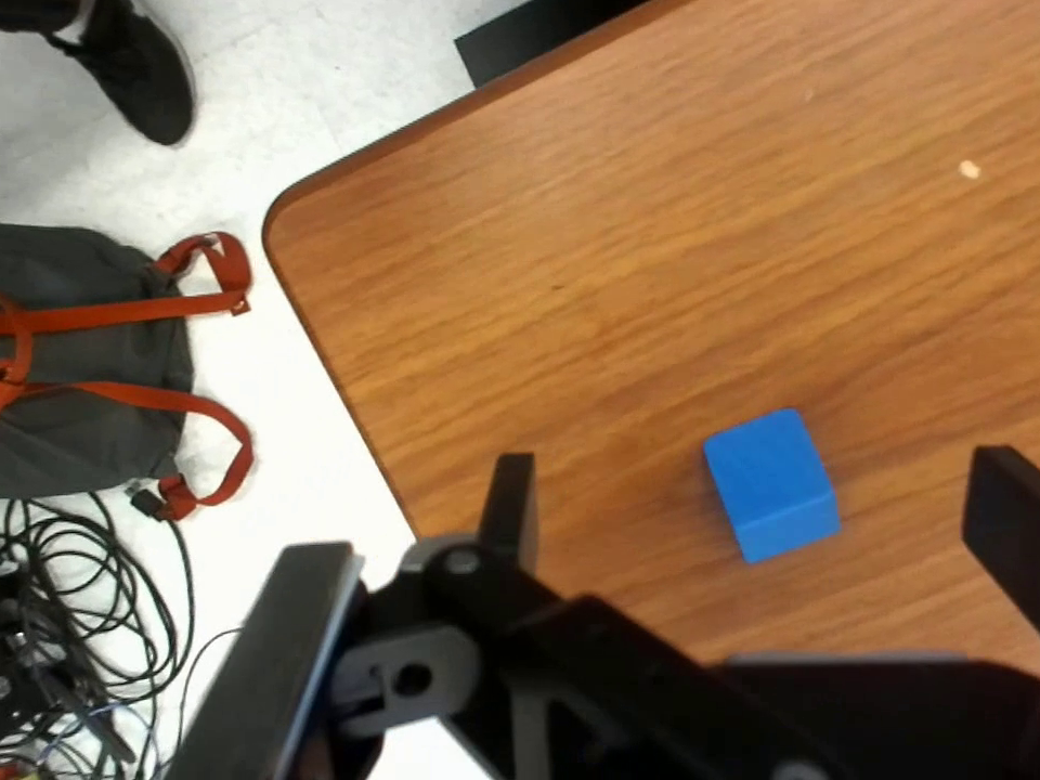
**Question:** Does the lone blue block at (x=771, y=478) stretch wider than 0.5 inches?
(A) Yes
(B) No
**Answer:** (A)

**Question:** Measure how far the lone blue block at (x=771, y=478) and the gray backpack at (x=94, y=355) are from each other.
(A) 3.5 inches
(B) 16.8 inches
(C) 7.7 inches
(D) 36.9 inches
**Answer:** (D)

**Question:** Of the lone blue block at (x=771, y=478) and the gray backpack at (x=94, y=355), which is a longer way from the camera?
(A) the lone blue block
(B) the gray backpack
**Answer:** (B)

